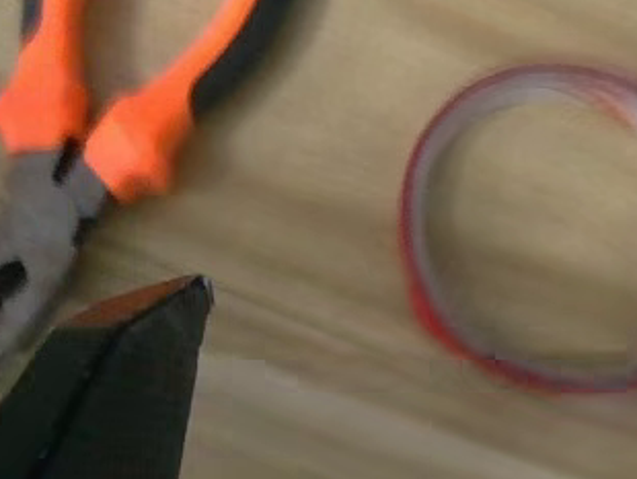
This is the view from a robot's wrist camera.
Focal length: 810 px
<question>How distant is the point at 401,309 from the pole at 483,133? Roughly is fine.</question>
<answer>I don't see the pole anywhere in the frame.</answer>
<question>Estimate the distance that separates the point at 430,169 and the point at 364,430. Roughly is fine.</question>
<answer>Around 67mm.</answer>
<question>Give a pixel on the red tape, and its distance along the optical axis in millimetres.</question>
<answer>570,225, 204mm</answer>
